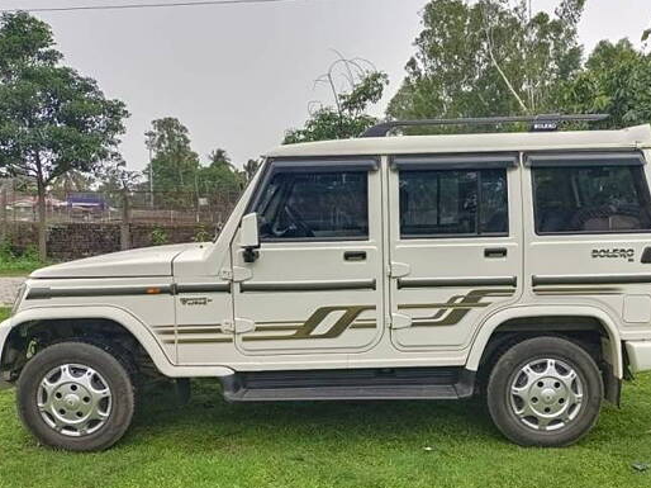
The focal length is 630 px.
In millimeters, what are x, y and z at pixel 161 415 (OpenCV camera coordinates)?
(-1276, 1334, 4945)

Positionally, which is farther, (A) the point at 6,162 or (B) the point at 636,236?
(A) the point at 6,162

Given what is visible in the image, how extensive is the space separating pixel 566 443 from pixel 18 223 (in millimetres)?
14958

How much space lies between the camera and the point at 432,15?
26.9 m

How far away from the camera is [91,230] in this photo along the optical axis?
1553cm

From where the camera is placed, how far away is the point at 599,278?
3.93 m

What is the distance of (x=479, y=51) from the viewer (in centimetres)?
2620

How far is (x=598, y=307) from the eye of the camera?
3960 mm

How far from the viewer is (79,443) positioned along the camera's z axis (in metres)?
4.12

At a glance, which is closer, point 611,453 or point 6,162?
point 611,453

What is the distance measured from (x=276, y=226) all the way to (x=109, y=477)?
1.81m

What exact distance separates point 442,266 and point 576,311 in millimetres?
907

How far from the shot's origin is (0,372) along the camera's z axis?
13.8 ft

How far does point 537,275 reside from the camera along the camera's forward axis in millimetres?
3966

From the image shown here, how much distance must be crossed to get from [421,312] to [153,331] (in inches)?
67.8

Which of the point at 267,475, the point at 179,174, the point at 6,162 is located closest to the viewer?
the point at 267,475

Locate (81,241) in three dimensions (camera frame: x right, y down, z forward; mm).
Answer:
(-5899, -55, 15602)

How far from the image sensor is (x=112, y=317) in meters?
4.07

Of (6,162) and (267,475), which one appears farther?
(6,162)

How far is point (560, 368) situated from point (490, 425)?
77 cm

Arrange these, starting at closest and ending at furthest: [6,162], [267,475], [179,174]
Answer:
[267,475], [6,162], [179,174]

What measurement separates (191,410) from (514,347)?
2.58 meters

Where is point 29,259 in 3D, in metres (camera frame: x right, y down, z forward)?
(-7.04, 0.37, 15.40)
